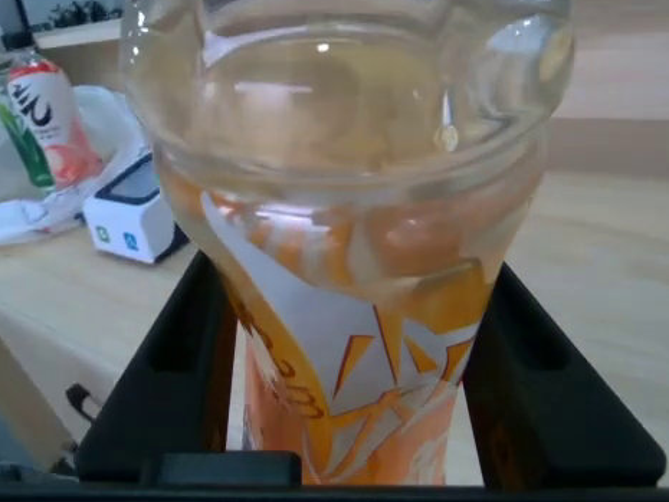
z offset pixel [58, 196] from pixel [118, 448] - 18.2 inches
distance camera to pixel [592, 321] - 12.2 inches
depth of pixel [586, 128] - 20.8 inches
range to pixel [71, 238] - 21.0 inches
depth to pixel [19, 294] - 18.0 inches
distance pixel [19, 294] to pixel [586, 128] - 24.6 inches
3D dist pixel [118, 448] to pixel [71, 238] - 21.5 inches
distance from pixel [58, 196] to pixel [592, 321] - 21.5 inches
